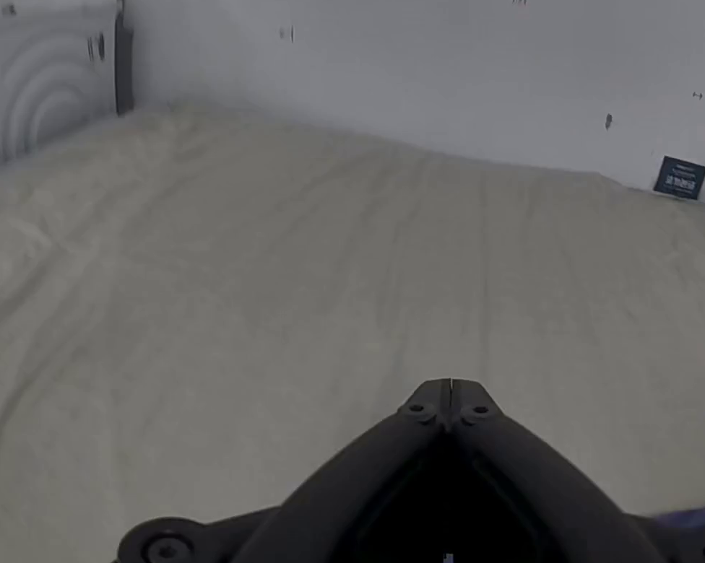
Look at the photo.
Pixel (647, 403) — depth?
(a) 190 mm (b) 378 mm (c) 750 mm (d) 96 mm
(b) 378 mm

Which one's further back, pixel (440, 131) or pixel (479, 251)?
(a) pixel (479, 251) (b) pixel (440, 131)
(b) pixel (440, 131)

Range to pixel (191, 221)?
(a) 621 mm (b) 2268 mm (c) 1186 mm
(a) 621 mm

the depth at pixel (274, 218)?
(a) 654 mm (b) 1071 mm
(a) 654 mm

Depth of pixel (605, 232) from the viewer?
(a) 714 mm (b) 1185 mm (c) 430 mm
(a) 714 mm

